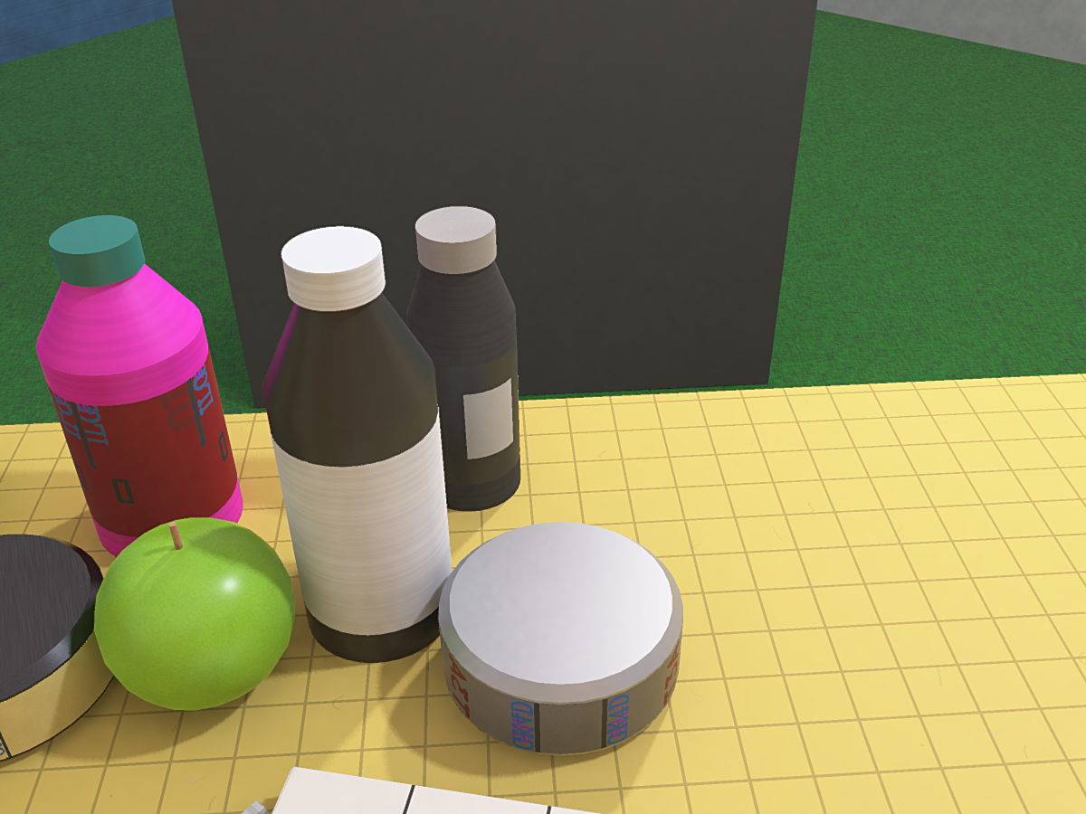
The can at pixel (560,638) is how far from the camera in centimeters?
37.0 centimeters
Find the depth of the spot at pixel (995,436). I need it in centimeters.
51.2 centimeters
Estimate depth: the spot at pixel (312,283). I need it in centimeters.
33.0 centimeters
Which is closest to the camera between the spot at pixel (912,86) and the bottle at pixel (357,452)?
The bottle at pixel (357,452)
What's the z-distance of the spot at pixel (265,461) from the camera in centimeters?
50.4 centimeters
checking depth order, the spot at pixel (414,585) or the spot at pixel (68,33) nearer the camera?
The spot at pixel (414,585)
